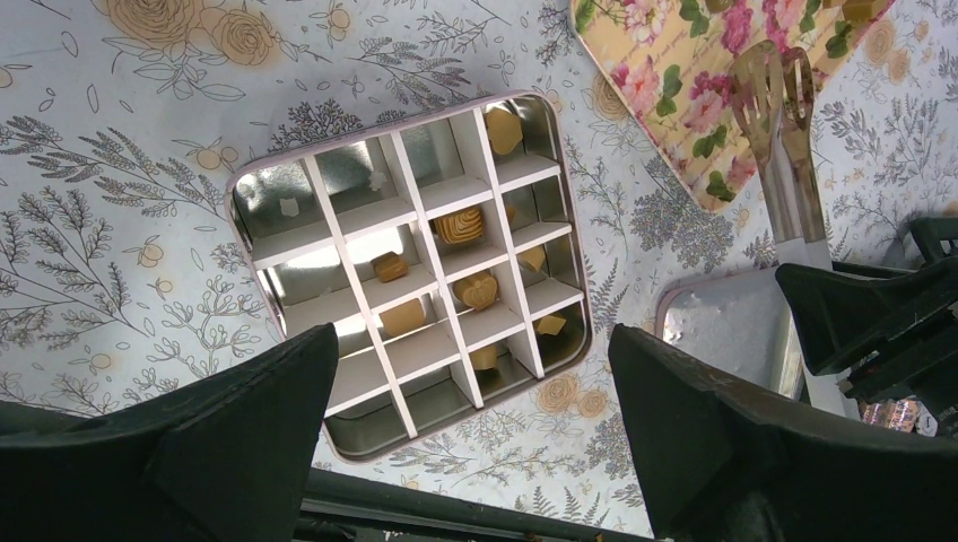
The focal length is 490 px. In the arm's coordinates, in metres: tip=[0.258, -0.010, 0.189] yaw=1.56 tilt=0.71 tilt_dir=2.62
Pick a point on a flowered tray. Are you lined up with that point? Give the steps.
Flowered tray: pixel (663, 45)
Spot straight below the gripper: (372, 239)
Gap right in the picture ≈ 0.215 m
Gap up in the picture ≈ 0.126 m
Picture right, in the arm's axes = (cos(yaw), sin(yaw)) = (cos(1.56), sin(1.56)) = (0.011, 1.000)
Picture up, in the arm's axes = (-sin(yaw), cos(yaw)) = (-1.000, 0.011)
Move = gap right × picture right + gap up × picture up = 0.215 × (0.011, 1.000) + 0.126 × (-1.000, 0.011) = (-0.124, 0.216) m
Goal = tip + move = (0.258, -0.010) + (-0.124, 0.216) = (0.134, 0.206) m
Distance to move = √((-0.124)² + 0.216²) = 0.249 m
Lined up (within 0.02 m)? 0.249 ≥ 0.02, so no
